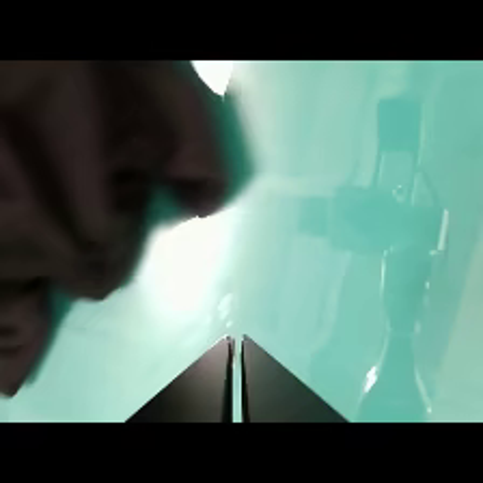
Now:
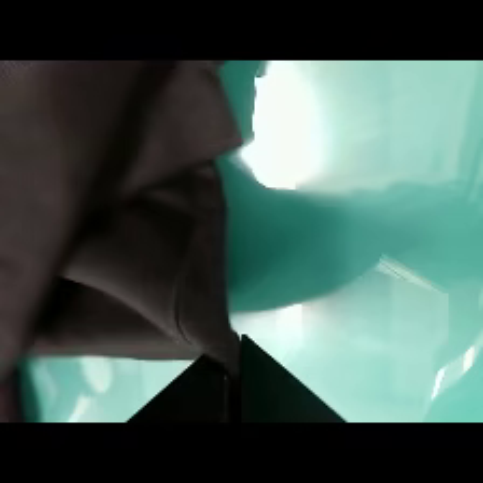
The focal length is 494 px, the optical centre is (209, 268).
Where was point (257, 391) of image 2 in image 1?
on the gripper
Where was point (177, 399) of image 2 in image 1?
on the gripper
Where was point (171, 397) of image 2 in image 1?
on the gripper
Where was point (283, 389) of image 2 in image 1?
on the gripper
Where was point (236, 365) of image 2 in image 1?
on the gripper
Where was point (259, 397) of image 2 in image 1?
on the gripper
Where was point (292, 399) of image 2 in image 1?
on the gripper
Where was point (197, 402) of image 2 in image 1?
on the gripper
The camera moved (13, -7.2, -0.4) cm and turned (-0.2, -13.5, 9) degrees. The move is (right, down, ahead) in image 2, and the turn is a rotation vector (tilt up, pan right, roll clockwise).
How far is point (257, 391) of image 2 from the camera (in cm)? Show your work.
In image 1: it moves with the camera, so can't triangulate
Depth by eye ≈ 12.2 cm
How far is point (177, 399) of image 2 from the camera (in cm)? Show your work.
In image 1: it moves with the camera, so can't triangulate
Depth by eye ≈ 11.7 cm
